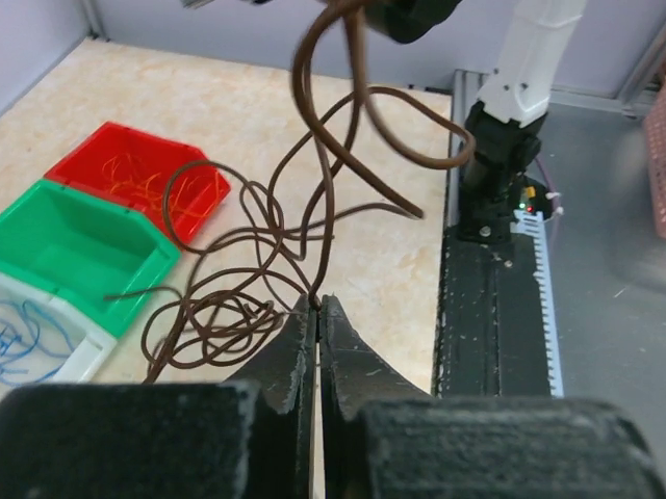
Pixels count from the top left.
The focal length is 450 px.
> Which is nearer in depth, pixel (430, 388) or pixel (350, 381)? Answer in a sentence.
Pixel (350, 381) is nearer.
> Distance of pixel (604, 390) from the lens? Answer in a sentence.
It's roughly 0.478 meters from the lens.
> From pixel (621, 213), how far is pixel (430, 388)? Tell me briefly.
Approximately 0.399 meters.
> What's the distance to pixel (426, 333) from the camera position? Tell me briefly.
0.511 meters from the camera.
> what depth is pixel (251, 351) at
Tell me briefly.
0.478 meters or so.
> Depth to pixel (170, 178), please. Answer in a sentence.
It's 0.576 meters away.
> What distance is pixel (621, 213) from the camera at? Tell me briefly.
About 0.640 meters from the camera.
